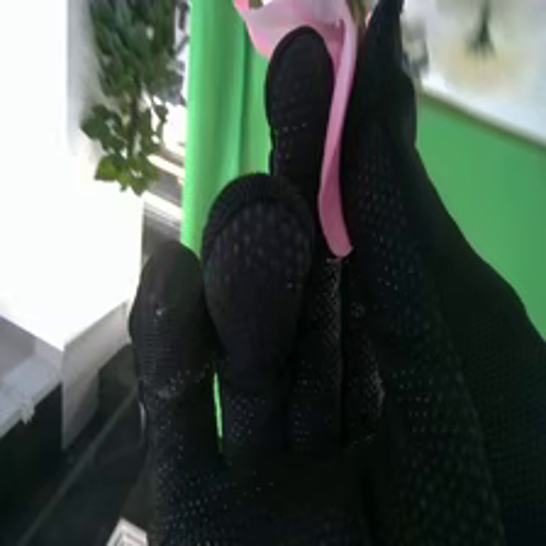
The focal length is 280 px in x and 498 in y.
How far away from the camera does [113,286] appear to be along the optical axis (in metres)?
3.245

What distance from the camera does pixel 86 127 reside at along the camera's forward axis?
8.170 ft

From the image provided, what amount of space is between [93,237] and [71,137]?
2.090 ft

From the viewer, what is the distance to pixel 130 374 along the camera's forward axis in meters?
3.539

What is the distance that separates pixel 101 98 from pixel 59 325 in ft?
4.120

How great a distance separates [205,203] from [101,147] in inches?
78.68

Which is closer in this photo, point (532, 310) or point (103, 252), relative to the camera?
point (532, 310)

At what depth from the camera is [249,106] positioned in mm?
1232

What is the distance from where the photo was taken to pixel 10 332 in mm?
2672

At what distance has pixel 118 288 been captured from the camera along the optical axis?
333.9 cm

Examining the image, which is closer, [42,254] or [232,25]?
[232,25]

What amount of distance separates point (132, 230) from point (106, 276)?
1.485 ft

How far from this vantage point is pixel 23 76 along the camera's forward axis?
2.194 m

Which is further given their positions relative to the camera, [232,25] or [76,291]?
[76,291]

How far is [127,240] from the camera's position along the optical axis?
3.331 m

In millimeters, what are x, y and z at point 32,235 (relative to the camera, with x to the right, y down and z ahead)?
(-2153, -180, 2421)

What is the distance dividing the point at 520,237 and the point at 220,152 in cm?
122.1

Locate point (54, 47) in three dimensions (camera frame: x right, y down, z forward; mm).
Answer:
(-1755, -1001, 2171)

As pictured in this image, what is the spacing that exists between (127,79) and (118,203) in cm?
88.7

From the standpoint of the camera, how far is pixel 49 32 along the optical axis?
214.9cm

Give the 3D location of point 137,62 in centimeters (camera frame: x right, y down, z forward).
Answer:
(-125.2, -106.8, 248.1)
